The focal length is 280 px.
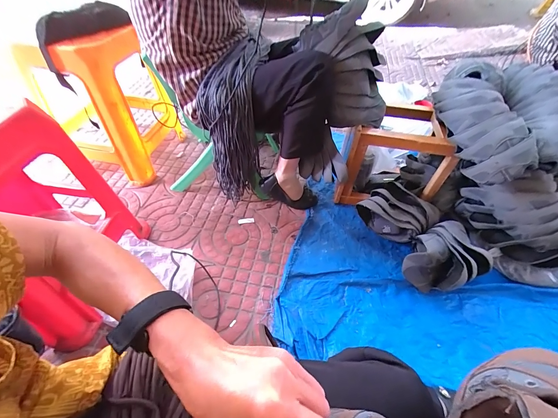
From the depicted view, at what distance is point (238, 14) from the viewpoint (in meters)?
0.708

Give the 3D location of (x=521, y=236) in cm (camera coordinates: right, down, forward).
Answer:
(67.7, 7.8, 77.0)

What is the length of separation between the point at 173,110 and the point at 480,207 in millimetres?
1181

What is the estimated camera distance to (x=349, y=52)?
0.680m

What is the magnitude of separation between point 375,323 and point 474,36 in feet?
7.763

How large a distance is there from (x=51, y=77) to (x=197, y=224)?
22.61 inches

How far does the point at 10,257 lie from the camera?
0.721ft

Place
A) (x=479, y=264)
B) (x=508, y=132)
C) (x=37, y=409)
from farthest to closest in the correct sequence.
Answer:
(x=479, y=264), (x=508, y=132), (x=37, y=409)

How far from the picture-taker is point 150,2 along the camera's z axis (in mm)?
601

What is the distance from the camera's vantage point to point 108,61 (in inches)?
33.10

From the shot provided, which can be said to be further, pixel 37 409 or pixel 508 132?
pixel 508 132

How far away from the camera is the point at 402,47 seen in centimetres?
217.4

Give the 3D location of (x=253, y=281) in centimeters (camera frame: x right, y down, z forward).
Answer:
(-7.5, 21.5, 80.9)

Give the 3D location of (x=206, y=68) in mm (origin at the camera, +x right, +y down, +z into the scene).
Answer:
(-191, -370, 727)

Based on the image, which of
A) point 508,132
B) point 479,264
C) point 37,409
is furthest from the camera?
point 479,264

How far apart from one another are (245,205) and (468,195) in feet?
2.421

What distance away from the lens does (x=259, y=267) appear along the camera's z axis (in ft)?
2.763

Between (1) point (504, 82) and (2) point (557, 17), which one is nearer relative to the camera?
(1) point (504, 82)

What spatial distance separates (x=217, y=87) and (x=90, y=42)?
1.137 ft

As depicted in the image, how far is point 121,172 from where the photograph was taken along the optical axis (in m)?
1.031

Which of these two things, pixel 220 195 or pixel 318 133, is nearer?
pixel 318 133

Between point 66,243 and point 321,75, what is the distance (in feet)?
2.091

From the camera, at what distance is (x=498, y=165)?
2.166ft
